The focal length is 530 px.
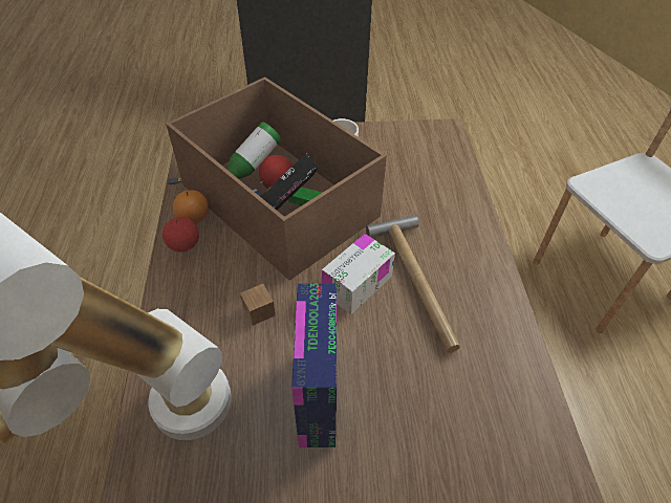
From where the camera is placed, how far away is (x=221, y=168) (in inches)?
39.93

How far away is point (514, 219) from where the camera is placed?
2479 millimetres

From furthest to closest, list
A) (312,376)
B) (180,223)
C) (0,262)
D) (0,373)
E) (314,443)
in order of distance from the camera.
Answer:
(180,223) → (314,443) → (312,376) → (0,373) → (0,262)

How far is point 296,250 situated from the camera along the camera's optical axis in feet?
3.309

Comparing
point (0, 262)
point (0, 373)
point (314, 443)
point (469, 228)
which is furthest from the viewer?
point (469, 228)

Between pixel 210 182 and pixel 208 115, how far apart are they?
0.553 feet

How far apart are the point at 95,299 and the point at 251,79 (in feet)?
7.261

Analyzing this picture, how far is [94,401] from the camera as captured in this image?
6.174ft

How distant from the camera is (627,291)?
6.163 ft

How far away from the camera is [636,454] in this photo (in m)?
1.777

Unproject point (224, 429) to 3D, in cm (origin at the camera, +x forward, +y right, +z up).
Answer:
(85.9, -17.8, -28.5)

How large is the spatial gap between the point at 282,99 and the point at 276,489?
80.7 cm

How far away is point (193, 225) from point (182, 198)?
7.4 centimetres

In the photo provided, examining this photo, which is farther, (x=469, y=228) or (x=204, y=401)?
(x=469, y=228)

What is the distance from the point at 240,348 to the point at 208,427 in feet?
0.525

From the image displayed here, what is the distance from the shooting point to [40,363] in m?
0.563

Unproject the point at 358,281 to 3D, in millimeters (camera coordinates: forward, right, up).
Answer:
(962, 41, -54)

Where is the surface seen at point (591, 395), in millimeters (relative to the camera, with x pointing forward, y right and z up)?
(1912, 916, -515)

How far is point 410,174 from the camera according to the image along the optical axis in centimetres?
126.2

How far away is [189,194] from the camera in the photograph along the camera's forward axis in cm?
111.4

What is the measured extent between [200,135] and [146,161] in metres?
1.698

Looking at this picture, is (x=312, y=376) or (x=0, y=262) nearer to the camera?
(x=0, y=262)

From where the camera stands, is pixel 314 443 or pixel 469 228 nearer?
pixel 314 443
